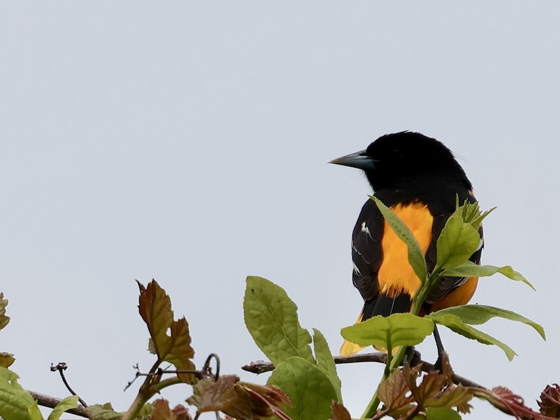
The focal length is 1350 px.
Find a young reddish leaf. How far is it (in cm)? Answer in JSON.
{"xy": [239, 398], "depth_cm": 78.7}
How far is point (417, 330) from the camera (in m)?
0.792
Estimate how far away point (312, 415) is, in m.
0.803
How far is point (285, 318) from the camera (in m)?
0.821
